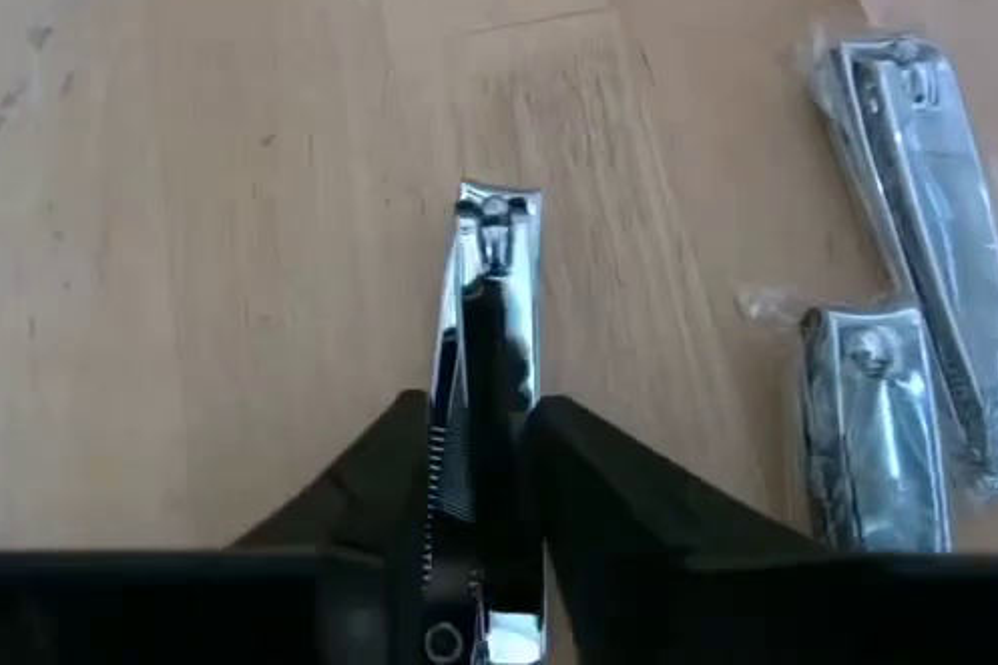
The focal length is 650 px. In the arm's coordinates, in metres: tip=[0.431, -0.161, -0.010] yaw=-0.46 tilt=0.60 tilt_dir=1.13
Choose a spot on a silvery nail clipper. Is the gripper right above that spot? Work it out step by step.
Silvery nail clipper: at (486, 324)
Where the gripper would land: (477, 415)
Error right in the image: about 0.000 m
Error up in the image: about 0.012 m
Image right, in the arm's axes = (cos(yaw), sin(yaw)) = (cos(-0.46), sin(-0.46)) = (0.896, -0.444)
Image up, in the arm's axes = (-sin(yaw), cos(yaw)) = (0.444, 0.896)
Move = error right * image right + error up * image up = 0.000 * (0.896, -0.444) + 0.012 * (0.444, 0.896) = (0.005, 0.011) m
New position = tip + move = (0.431, -0.161) + (0.005, 0.011) = (0.436, -0.150) m
Length of the move = sqrt(0.005^2 + 0.011^2) = 0.012 m
Lined up (within 0.02 m)? 0.012 < 0.02, so yes
